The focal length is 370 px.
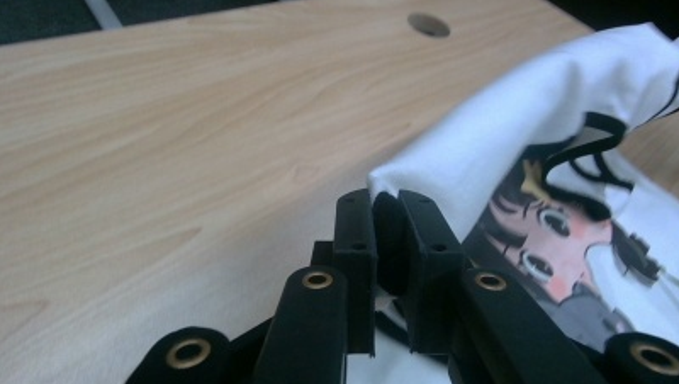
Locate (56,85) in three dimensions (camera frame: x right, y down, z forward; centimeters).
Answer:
(-18.6, -7.0, 24.4)

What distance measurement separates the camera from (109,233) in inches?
7.53

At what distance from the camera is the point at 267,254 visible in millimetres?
202

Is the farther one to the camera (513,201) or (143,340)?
(513,201)

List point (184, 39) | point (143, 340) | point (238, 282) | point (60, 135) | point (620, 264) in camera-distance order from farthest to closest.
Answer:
point (184, 39) > point (620, 264) > point (60, 135) > point (238, 282) > point (143, 340)

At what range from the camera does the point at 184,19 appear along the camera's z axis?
1.039ft

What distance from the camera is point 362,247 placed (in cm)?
7.9

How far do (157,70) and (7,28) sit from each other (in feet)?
4.94

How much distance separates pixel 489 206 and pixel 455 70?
16.5 cm

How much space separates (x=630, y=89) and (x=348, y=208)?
0.22 metres

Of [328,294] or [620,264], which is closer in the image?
[328,294]

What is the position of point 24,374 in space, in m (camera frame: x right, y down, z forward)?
(-0.127, 0.073, 0.150)

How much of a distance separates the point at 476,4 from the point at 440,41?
13.2cm

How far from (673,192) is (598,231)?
117mm

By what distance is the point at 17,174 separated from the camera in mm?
201

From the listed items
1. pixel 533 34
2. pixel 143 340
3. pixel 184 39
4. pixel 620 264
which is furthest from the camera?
pixel 533 34

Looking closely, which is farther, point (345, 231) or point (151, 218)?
point (151, 218)

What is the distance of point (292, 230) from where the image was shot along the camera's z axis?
0.701 ft

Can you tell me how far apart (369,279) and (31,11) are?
1844 mm

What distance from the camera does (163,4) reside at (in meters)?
1.54

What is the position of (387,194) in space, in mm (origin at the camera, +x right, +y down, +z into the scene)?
(16, 1, 121)

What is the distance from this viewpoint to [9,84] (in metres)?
0.24

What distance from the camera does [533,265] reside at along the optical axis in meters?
0.23
